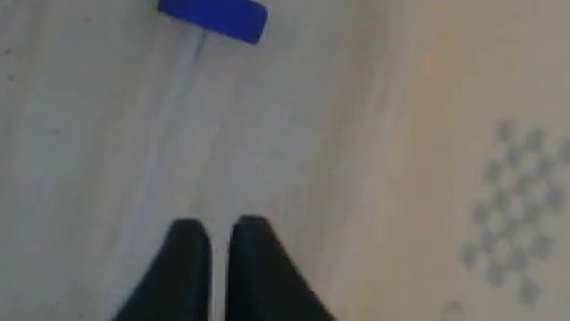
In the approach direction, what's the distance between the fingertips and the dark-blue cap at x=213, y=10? Approximately 14.1 cm
